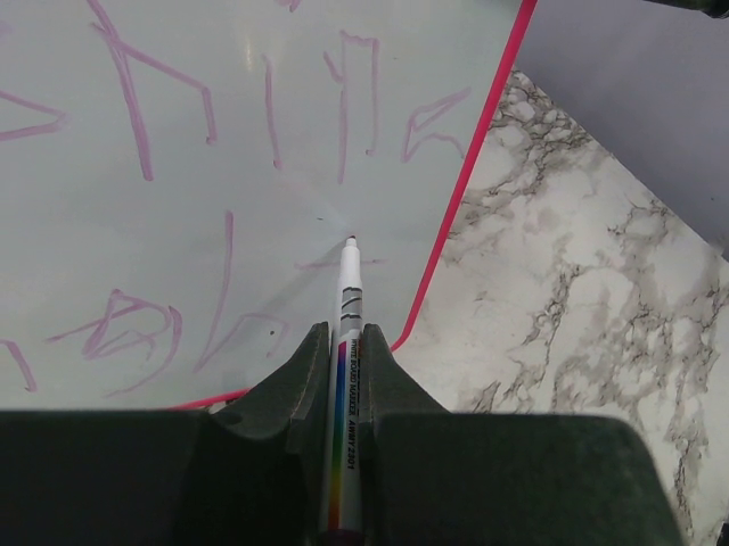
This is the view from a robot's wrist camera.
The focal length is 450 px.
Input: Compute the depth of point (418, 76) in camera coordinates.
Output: The depth is 15.2 centimetres.
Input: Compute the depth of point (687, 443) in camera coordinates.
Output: The depth is 36.1 centimetres.
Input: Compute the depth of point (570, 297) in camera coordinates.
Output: The depth is 38.0 centimetres.
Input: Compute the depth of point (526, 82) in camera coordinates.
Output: The depth is 47.0 centimetres.
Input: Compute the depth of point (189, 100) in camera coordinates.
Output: The depth is 12.9 centimetres.
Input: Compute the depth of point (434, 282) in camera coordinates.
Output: The depth is 34.5 centimetres.
